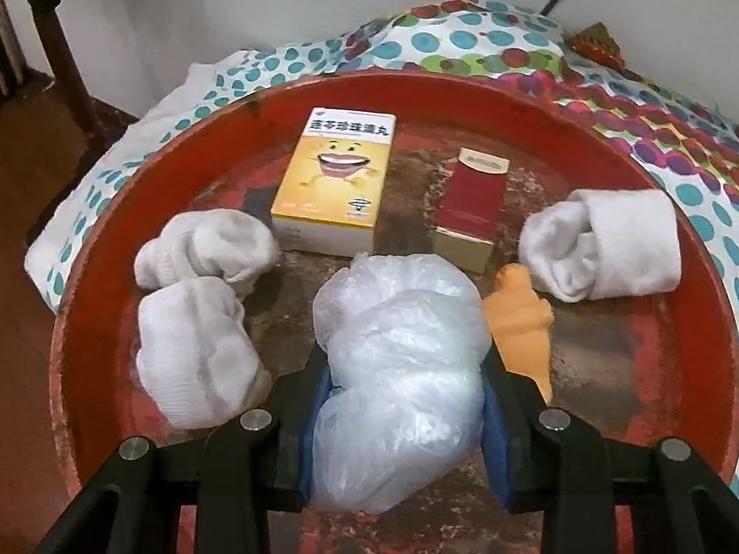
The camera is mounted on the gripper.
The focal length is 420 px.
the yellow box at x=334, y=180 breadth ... 5.1 cm
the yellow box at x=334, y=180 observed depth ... 20.5 cm
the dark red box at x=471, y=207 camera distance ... 20.3 cm
